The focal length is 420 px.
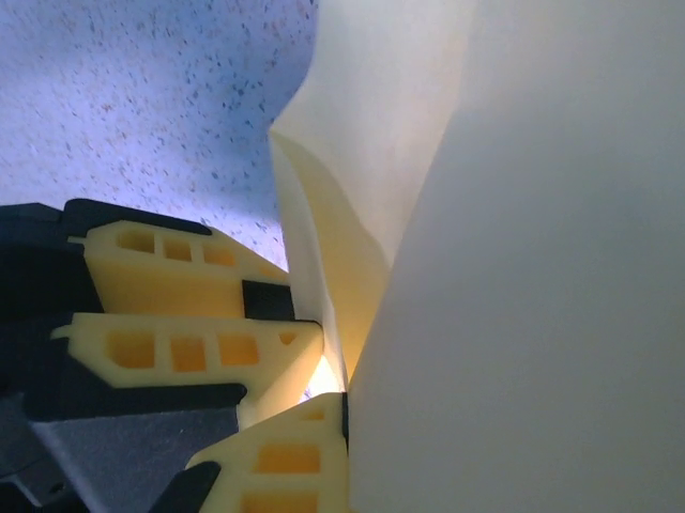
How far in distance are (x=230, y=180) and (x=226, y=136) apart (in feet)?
0.061

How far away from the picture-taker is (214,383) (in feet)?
0.290

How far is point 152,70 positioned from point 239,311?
0.452 ft

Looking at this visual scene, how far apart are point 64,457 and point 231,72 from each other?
0.470 ft

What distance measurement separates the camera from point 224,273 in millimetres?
120

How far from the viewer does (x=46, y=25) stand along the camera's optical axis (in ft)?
0.786

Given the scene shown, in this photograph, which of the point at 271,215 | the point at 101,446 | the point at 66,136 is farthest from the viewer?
the point at 66,136

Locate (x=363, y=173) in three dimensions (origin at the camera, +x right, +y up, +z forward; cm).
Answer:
(0.7, 3.0, 14.4)

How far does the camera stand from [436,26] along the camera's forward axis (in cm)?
11.7

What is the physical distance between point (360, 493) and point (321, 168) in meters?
0.113

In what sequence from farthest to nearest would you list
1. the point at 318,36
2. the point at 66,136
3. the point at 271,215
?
the point at 66,136 > the point at 271,215 > the point at 318,36

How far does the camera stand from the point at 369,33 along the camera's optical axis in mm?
130

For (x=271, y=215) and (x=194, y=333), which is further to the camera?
(x=271, y=215)

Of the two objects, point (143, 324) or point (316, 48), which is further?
point (316, 48)

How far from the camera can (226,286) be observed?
0.120m

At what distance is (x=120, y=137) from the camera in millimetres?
227

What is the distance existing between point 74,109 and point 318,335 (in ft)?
0.758

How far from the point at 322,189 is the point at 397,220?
0.030m

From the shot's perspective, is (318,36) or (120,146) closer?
(318,36)

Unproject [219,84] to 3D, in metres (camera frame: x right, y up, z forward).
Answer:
(-0.051, 0.072, 0.171)

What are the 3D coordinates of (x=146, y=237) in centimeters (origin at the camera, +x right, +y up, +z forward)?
(-5.6, 0.7, 11.9)

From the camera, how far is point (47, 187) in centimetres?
30.6

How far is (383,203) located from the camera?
142 mm
